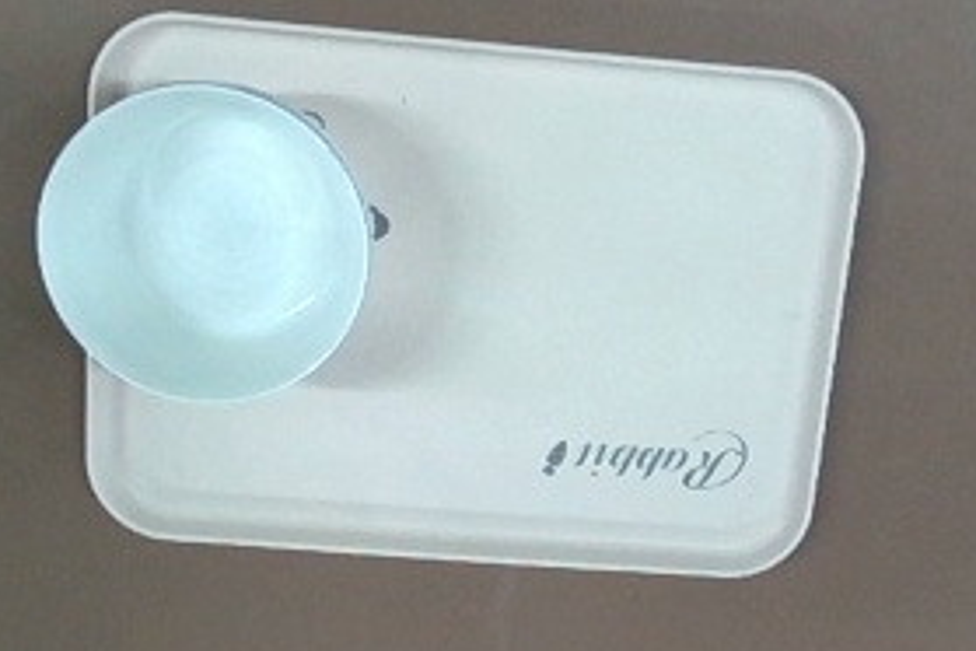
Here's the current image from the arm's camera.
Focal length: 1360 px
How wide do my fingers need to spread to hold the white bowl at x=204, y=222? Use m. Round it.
0.12 meters

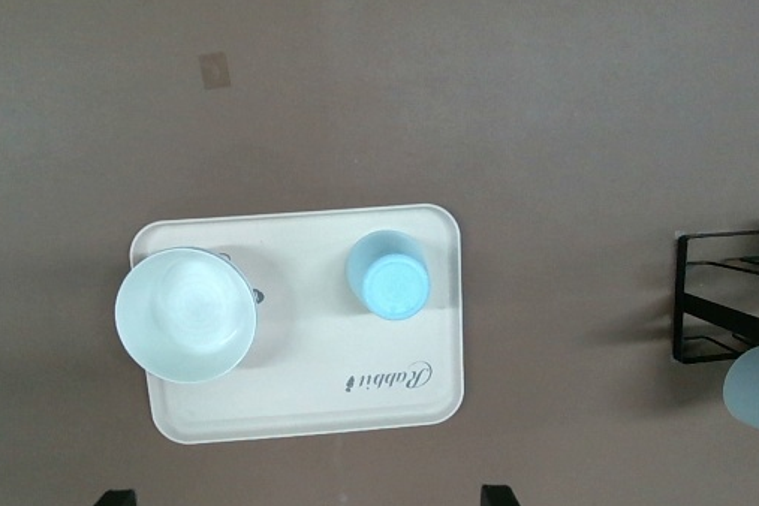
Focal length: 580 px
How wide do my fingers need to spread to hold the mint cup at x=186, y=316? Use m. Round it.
0.12 meters

